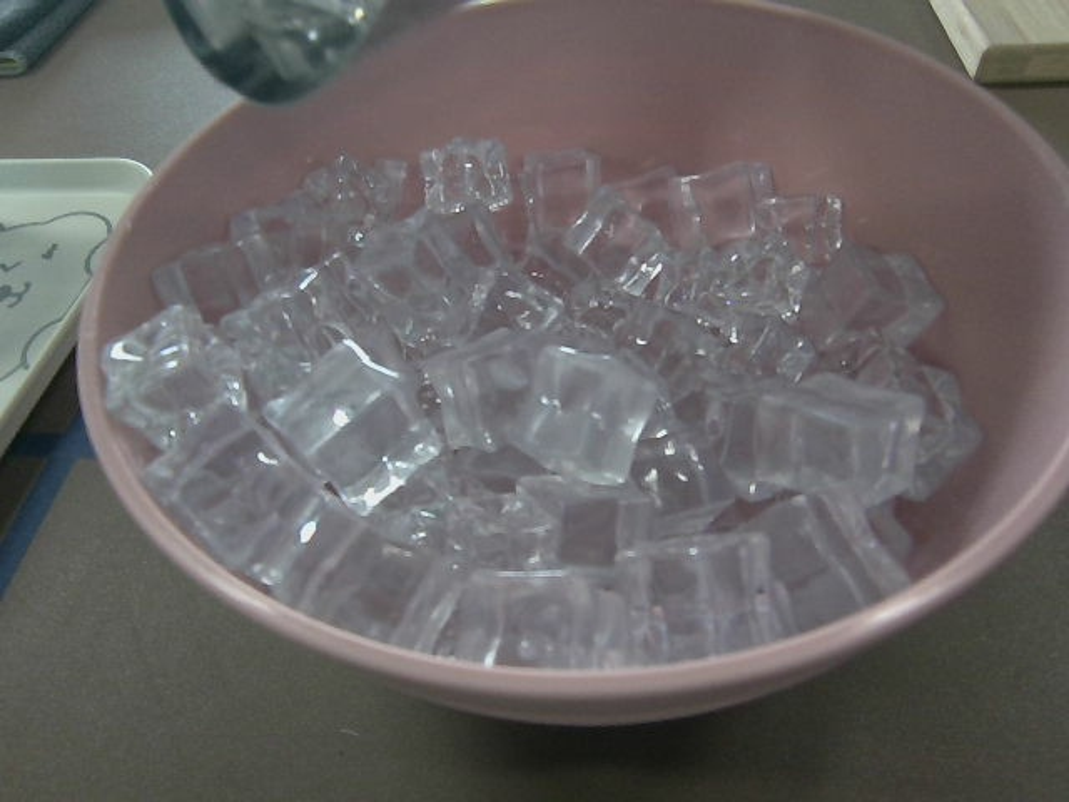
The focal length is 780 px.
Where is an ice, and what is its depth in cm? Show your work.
Location: (172, 371)
Edges: (108, 410), (224, 346)
Size in the image = sqrt((224 - 108)^2 + (410 - 346)^2) = 132 px
Physical size: about 2.4 cm
Depth = focal length * physical size / size in the image = 780 * 2.4 / 132 = 14.2 cm
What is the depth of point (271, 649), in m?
0.21
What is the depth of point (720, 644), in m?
0.12
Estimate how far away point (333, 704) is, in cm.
19.7
